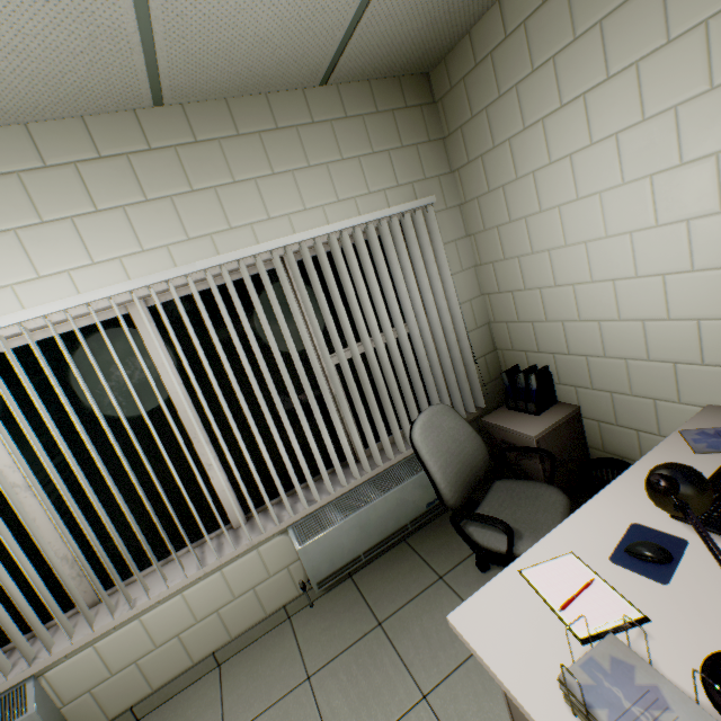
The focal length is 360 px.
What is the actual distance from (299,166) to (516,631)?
2603mm

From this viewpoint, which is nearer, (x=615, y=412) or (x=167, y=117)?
(x=167, y=117)

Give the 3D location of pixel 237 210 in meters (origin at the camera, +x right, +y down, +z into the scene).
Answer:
(-0.76, -0.92, 2.21)

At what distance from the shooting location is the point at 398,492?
272 centimetres

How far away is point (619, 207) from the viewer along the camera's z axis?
1.94 meters

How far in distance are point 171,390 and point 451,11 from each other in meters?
2.74

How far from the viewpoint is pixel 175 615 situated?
227 centimetres

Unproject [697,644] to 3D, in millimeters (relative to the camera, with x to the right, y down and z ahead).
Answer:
(929, 783, 992)

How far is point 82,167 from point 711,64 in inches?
115

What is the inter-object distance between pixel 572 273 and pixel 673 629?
189cm

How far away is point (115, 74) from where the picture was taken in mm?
1647

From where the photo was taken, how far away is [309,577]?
2477mm

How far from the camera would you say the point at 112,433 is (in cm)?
200

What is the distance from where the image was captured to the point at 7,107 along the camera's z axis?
162cm

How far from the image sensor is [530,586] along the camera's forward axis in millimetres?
1300

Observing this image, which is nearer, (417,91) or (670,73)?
(670,73)

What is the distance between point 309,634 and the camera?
94.0 inches

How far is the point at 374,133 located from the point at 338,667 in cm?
344

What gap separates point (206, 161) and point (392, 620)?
3.04 metres

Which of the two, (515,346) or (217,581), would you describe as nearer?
(217,581)

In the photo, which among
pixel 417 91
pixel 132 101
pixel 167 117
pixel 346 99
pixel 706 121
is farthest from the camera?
pixel 417 91

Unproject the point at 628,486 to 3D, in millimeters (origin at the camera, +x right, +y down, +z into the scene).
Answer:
(1176, 552, 1584)

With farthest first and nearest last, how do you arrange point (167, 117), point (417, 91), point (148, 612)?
point (417, 91), point (148, 612), point (167, 117)
